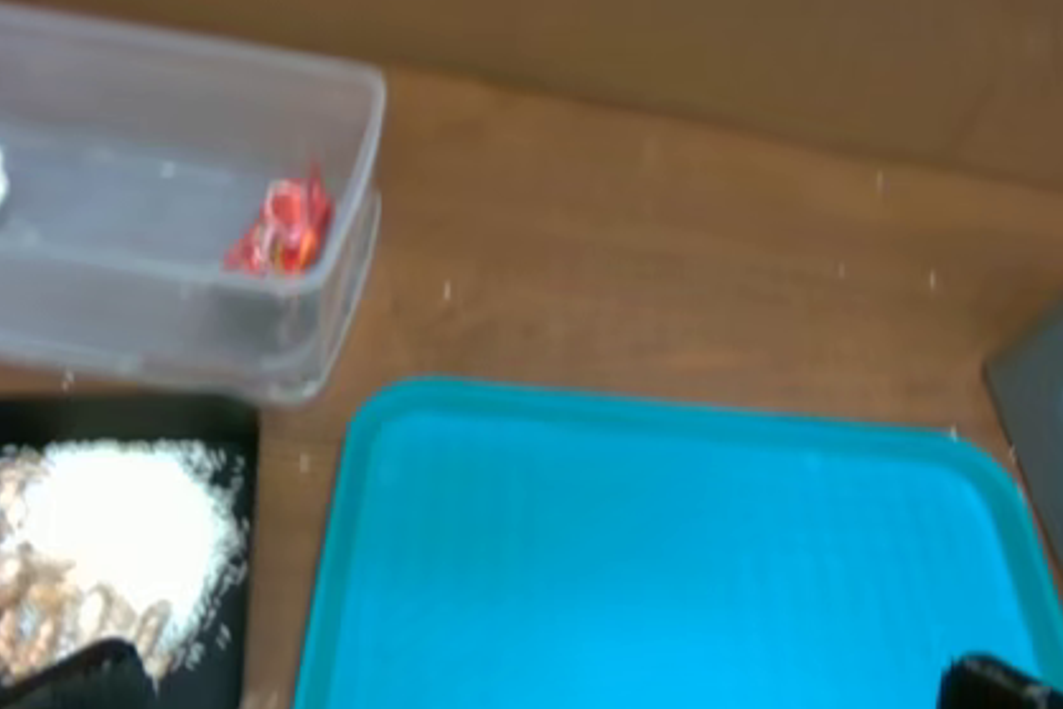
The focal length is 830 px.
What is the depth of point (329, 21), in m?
0.663
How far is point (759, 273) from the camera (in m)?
0.608
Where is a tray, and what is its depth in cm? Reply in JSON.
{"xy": [654, 598], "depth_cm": 45.1}
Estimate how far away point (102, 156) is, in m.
0.564
